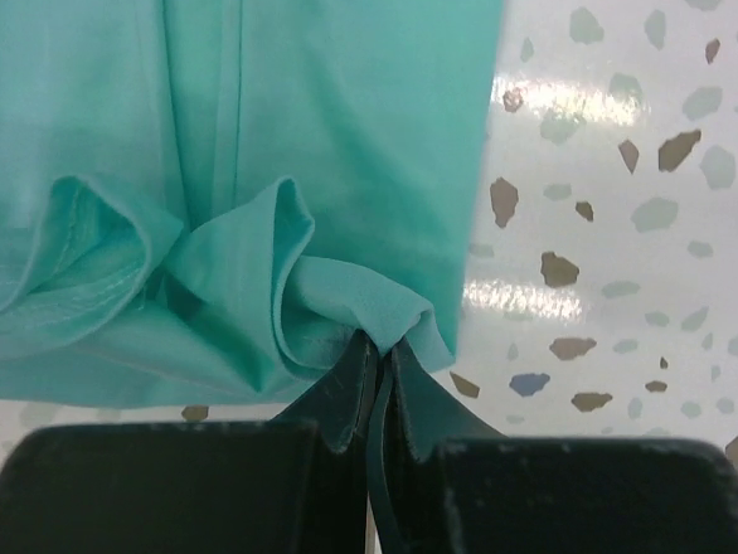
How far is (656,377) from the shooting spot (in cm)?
23.1

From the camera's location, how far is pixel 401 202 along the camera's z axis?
0.207 m

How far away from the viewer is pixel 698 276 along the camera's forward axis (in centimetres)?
21.6

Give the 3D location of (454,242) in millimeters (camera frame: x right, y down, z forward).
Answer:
(37, -15, 213)

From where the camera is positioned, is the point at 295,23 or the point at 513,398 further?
the point at 513,398

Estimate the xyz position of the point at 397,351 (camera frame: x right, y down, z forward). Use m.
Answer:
(0.007, 0.018, 0.120)

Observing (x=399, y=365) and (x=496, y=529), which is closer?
(x=496, y=529)

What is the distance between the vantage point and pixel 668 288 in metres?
0.218

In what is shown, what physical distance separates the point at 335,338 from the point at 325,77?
0.109 meters

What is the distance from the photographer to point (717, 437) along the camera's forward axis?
23.9 cm

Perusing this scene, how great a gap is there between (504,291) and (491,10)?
115mm

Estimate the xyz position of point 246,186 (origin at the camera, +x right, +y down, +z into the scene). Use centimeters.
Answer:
(-5.1, -3.7, 20.8)

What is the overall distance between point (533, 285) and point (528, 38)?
10.2 cm

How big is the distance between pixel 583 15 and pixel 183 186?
6.91 inches

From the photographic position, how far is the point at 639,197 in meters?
0.208

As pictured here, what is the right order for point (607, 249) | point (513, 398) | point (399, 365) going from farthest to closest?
1. point (513, 398)
2. point (607, 249)
3. point (399, 365)

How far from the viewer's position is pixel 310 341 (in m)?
0.146

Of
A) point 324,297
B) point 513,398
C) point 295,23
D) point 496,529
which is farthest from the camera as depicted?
point 513,398

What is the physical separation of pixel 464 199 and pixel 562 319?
0.073 m

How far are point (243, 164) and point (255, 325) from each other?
0.291 feet

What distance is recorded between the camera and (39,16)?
0.199 meters

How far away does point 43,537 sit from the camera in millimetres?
30

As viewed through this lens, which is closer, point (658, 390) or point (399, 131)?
point (399, 131)
